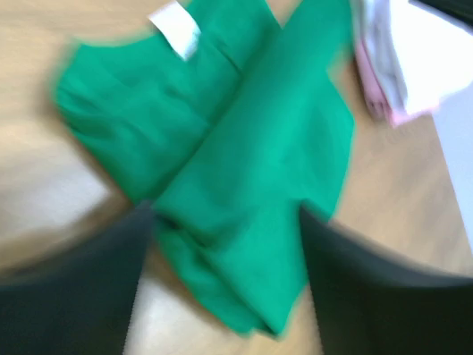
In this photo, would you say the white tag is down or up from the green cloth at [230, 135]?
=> Up.
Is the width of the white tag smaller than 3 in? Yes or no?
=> Yes.
